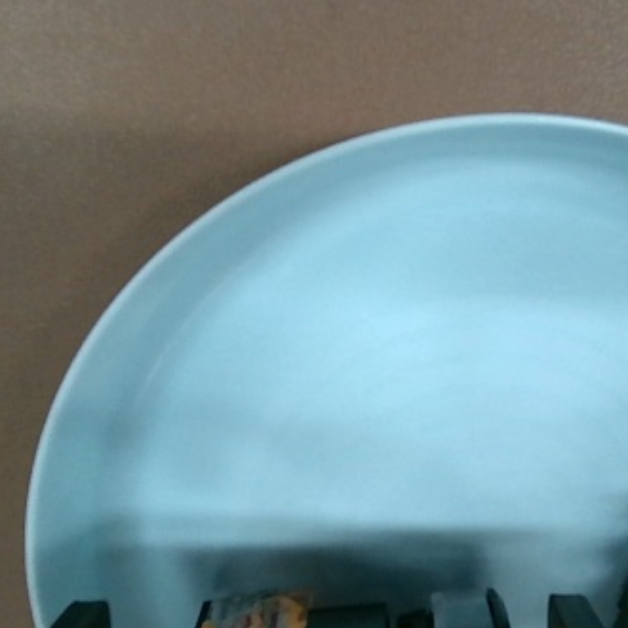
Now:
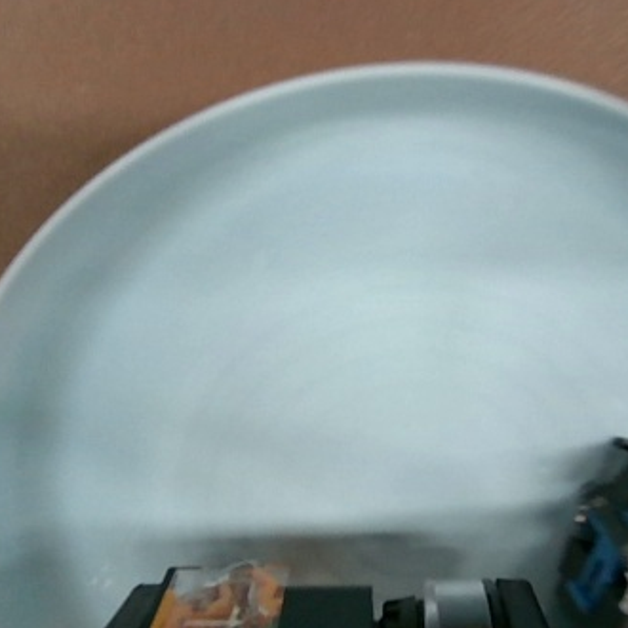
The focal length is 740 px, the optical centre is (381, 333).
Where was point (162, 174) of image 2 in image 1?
[270, 204]
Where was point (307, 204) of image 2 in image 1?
[399, 238]
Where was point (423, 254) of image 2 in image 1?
[507, 291]
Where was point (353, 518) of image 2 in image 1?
[419, 545]
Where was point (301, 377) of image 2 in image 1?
[380, 405]
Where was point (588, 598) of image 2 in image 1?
out of view
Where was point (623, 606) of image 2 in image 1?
out of view
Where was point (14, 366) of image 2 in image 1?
[109, 381]
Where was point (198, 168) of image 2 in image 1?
[302, 200]
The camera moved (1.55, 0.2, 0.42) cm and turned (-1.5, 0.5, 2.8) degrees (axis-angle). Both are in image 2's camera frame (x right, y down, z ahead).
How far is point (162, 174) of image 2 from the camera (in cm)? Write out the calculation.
In image 1: (270, 204)
Lens distortion: small
Corrected for the turn = (270, 204) rotated by (1.5, -0.5, -2.8) degrees = (256, 190)
Disparity in x = 256 − 162 = 94 px
Pixels from centre = 256 − 381 = -125 px
Depth = (focal length × move right − pixels from centre × move ahead) / disparity = (740 × 1.55 − (-125) × 0.42) / 94 = (1147 − (-52.5)) / 94 = 1199.5 / 94 = 12.8 cm
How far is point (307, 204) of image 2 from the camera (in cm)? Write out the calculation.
In image 1: (399, 238)
Lens distortion: small
Corrected for the turn = (399, 238) rotated by (1.5, -0.5, -2.8) degrees = (387, 218)
Disparity in x = 387 − 307 = 80 px
Pixels from centre = 387 − 381 = 6 px
Depth = (focal length × move right − pixels from centre × move ahead) / disparity = (740 × 1.55 − 6 × 0.42) / 80 = (1147 − 2.52) / 80 = 1144.48 / 80 = 14.3 cm
